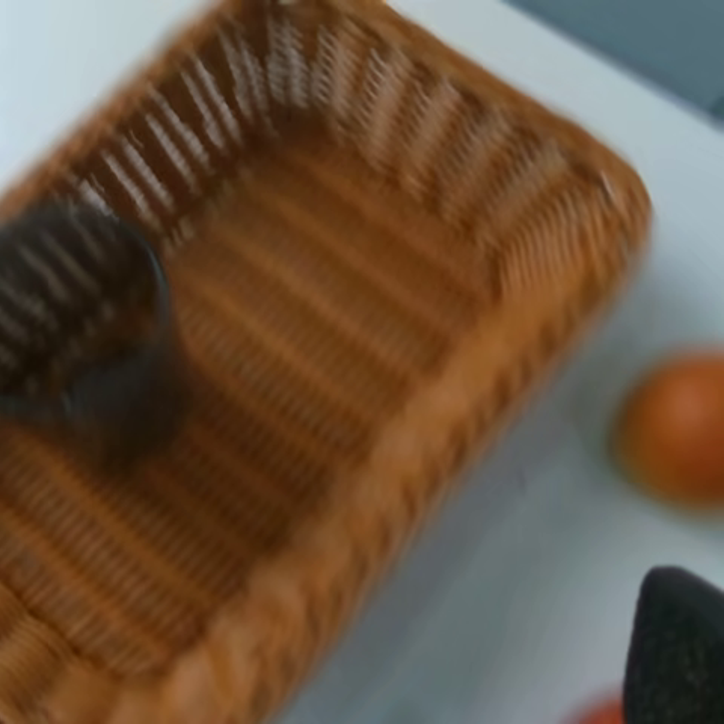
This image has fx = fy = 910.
Distance from the fingertips to the cup near (53,309): 26.7 cm.
With respect to the gripper tips, the lateral displacement of the basket near (468,379) is 7.6 cm to the right.
The separation between the fingertips and the blurred orange fruit near (677,427) measures 25.3 cm.
Moving straight along its axis, the tool tip reaches the level of the basket near (468,379) after 19.0 cm.
